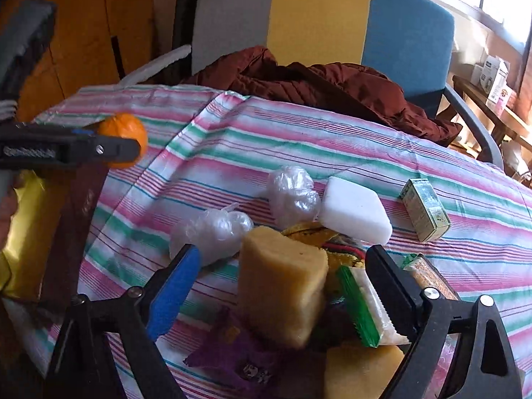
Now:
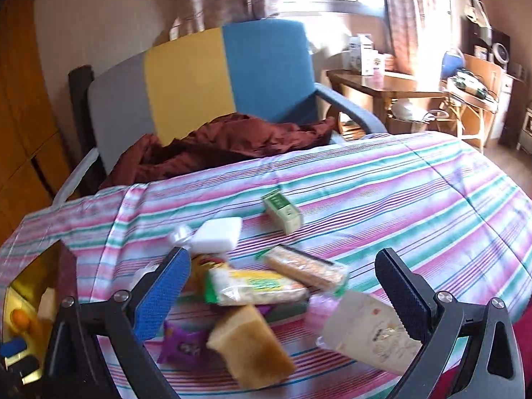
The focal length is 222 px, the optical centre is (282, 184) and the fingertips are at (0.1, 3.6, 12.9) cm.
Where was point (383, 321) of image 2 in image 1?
out of view
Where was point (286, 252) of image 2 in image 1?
[431, 272]
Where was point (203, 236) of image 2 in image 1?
[343, 205]
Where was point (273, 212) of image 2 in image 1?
[419, 207]
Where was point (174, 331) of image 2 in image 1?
[239, 336]
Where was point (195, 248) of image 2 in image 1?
[328, 219]
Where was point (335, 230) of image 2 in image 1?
[463, 259]
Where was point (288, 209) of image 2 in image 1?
[439, 213]
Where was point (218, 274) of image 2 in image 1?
[369, 285]
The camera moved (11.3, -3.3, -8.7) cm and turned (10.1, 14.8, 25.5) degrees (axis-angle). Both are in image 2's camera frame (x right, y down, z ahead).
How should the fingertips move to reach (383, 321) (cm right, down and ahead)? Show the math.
Match in image 1: out of view, so can't triangulate
Depth: about 13.0 cm
Right of the camera: about 7.6 cm
Down from the camera: about 10.3 cm
Offset = (right, down, depth) - fingertips = (7.6, 10.3, 13.0) - (0.1, 3.6, 12.9) = (7.5, 6.7, 0.1) cm
Between the fingers? no
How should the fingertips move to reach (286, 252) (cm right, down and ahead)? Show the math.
Match in image 1: (431, 272)
Lens distortion: too large to triangulate
Depth: about 26.0 cm
Right of the camera: about 0.5 cm
Down from the camera: about 8.3 cm
Offset = (right, down, depth) - fingertips = (0.5, 8.3, 26.0) - (0.1, 3.6, 12.9) = (0.4, 4.7, 13.1) cm
Between the fingers? no
